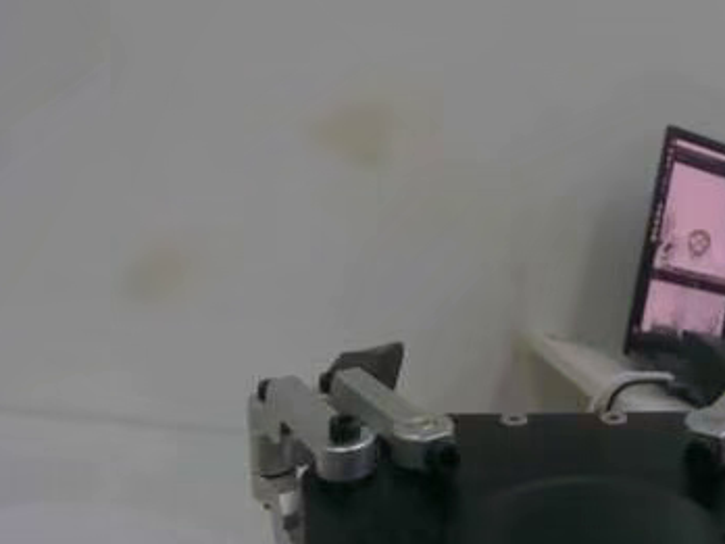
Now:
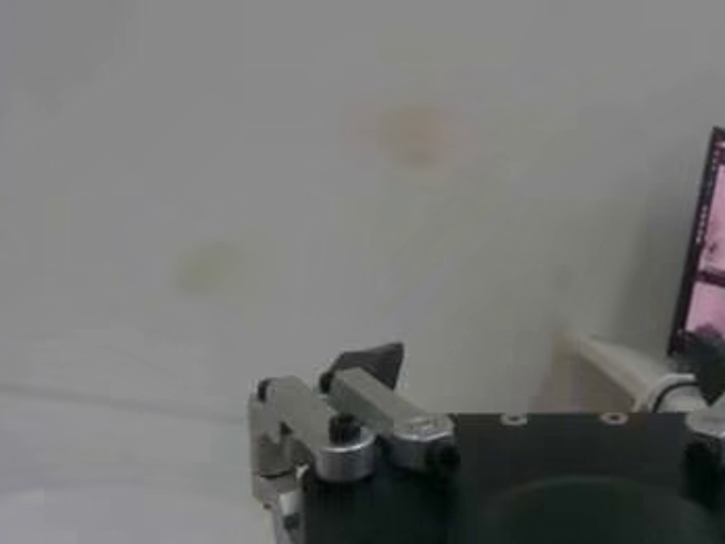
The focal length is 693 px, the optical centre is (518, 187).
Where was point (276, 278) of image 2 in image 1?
[221, 282]
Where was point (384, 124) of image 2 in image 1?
[334, 122]
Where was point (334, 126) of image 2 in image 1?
[281, 124]
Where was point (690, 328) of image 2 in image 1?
[646, 325]
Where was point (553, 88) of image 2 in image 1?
[507, 86]
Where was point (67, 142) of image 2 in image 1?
out of view
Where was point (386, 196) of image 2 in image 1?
[336, 197]
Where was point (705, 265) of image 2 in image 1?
[660, 263]
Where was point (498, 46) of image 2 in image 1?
[451, 44]
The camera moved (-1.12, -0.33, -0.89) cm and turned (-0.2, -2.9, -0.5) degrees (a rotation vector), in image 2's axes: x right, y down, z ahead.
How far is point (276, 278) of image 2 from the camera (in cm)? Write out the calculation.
In image 1: (221, 282)
Lens distortion: small
Corrected for the turn = (221, 282) rotated by (0.2, 2.9, 0.5) degrees = (261, 275)
Shift in x = 261 - 276 = -15 px
Pixels from centre = 261 - 518 = -257 px
Depth = (focal length * move right - pixels from centre * move ahead) / shift = (693 * (-1.12) - (-257) * (-0.89)) / (-15) = (-776.16 - 228.73) / (-15) = -1004.89 / (-15) = 67.0 cm
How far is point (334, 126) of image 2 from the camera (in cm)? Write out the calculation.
In image 1: (281, 124)
Lens distortion: small
Corrected for the turn = (281, 124) rotated by (0.2, 2.9, 0.5) degrees = (320, 121)
Shift in x = 320 - 334 = -14 px
Pixels from centre = 320 - 518 = -198 px
Depth = (focal length * move right - pixels from centre * move ahead) / shift = (693 * (-1.12) - (-198) * (-0.89)) / (-14) = (-776.16 - 176.22) / (-14) = -952.38 / (-14) = 68.0 cm
